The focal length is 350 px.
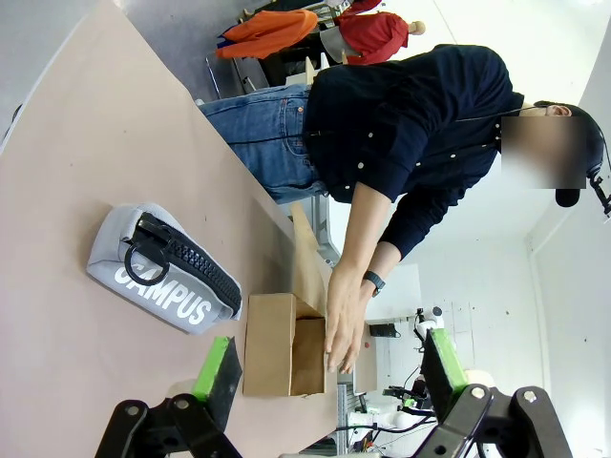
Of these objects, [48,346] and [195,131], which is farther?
[195,131]

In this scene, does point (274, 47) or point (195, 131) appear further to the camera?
point (274, 47)

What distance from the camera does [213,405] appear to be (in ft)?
0.336

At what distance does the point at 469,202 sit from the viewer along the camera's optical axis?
2.759m

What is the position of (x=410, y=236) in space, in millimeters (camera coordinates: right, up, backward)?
(276, -5, -883)

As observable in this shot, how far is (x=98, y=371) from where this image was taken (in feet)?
0.925

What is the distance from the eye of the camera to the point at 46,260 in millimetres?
246

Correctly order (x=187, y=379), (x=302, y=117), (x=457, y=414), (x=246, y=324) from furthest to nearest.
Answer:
(x=302, y=117), (x=246, y=324), (x=187, y=379), (x=457, y=414)

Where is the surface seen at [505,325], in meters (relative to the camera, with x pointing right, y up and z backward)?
(2.010, -0.925, -3.006)

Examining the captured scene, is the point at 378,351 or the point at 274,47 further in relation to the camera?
the point at 378,351

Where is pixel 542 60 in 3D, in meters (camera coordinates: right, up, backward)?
(1.631, 1.199, -1.767)

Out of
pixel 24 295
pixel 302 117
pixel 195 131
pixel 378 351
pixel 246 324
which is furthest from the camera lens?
pixel 378 351

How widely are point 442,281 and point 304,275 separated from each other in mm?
3071

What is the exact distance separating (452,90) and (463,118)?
9.1cm

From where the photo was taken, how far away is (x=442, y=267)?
3.418 m

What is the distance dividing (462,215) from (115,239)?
311.6 cm

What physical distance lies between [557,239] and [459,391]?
3332 millimetres

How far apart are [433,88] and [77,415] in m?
0.753

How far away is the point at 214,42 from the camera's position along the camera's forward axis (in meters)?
1.964

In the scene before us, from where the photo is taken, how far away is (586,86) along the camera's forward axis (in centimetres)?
180.2

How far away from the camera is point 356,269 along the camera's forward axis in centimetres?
62.6

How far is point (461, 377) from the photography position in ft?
0.330

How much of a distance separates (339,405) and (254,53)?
2.099m
